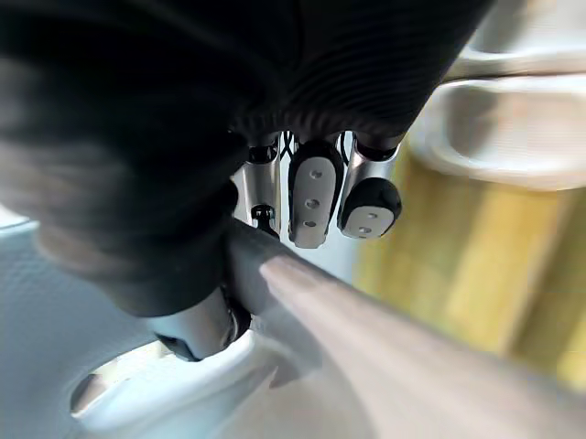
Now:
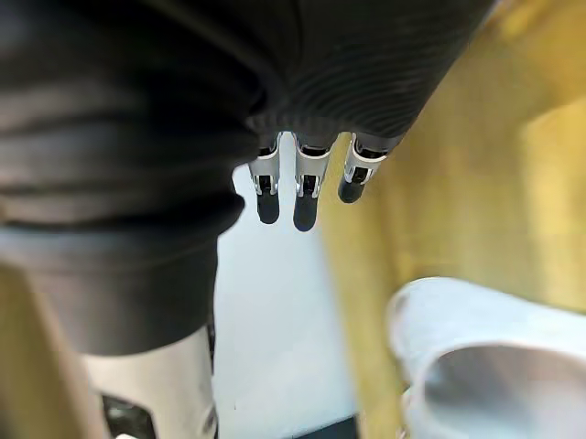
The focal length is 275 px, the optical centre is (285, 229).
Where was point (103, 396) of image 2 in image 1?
on the gripper
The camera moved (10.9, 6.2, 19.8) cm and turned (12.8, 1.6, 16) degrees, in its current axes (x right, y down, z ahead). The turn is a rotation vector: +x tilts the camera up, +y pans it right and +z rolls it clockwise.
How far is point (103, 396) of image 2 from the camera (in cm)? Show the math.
In image 1: it moves with the camera, so can't triangulate
Estimated depth ≈ 5.5 cm
